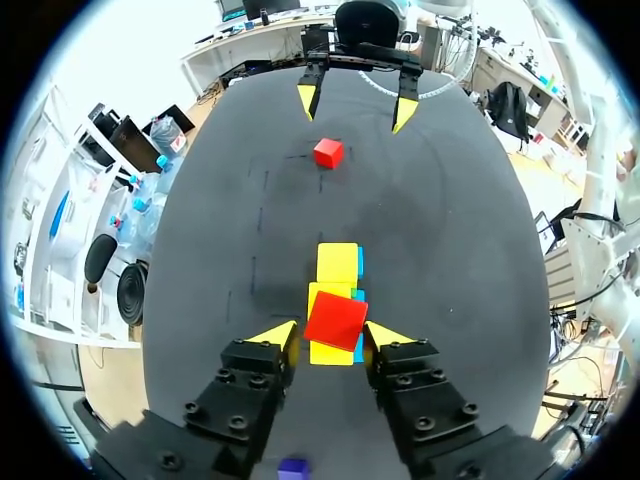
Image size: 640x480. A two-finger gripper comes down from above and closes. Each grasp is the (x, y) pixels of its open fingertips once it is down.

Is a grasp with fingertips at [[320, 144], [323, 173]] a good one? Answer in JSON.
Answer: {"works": true}

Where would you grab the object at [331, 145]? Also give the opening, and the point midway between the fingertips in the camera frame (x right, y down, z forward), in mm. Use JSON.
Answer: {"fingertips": [[325, 172], [346, 149]], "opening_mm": 56, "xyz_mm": [10, -124, 292]}

